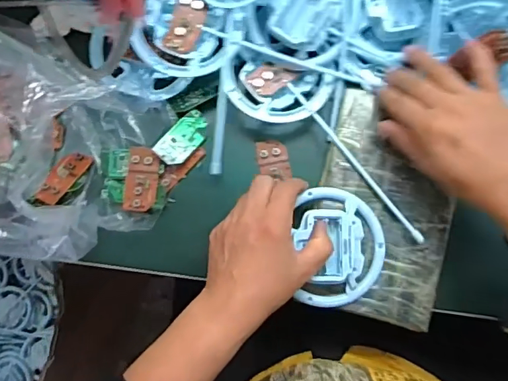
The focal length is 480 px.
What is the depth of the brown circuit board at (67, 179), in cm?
45.5
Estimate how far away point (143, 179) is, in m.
0.452
